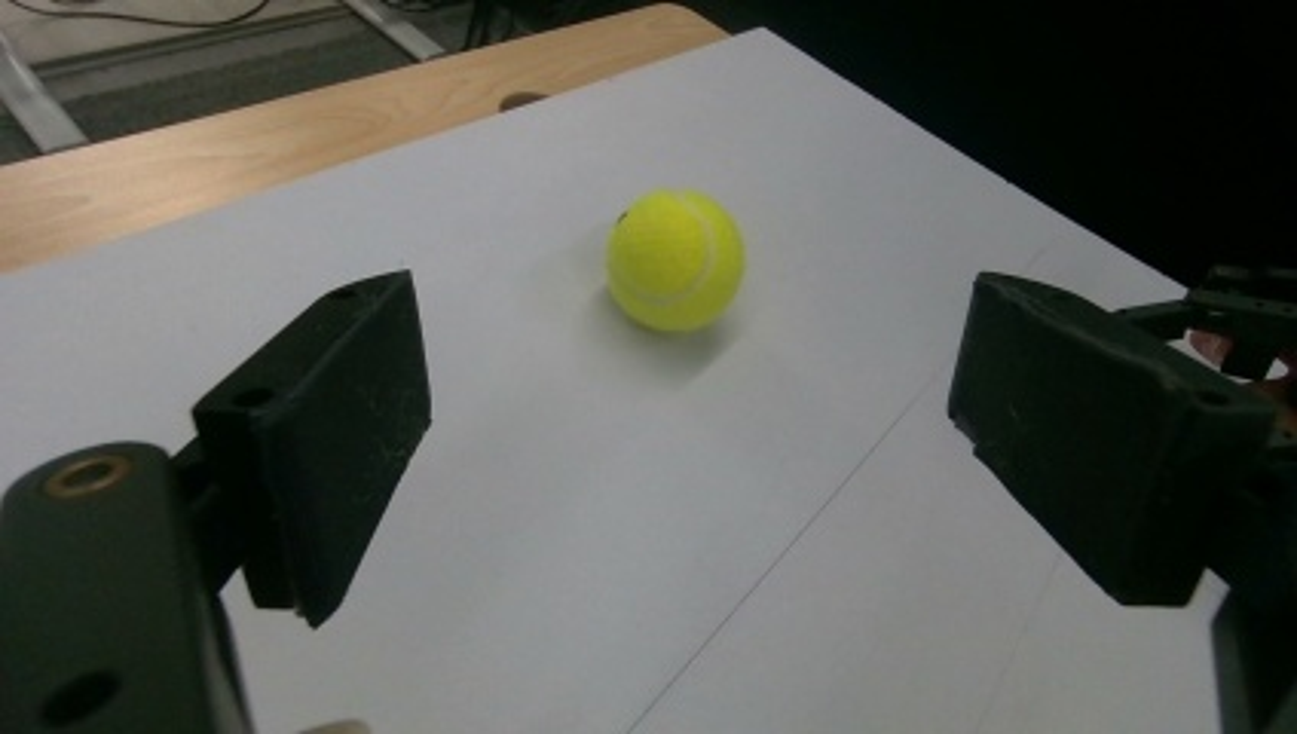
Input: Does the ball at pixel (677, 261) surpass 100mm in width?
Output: nope
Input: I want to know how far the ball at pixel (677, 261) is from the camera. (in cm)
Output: 28.6
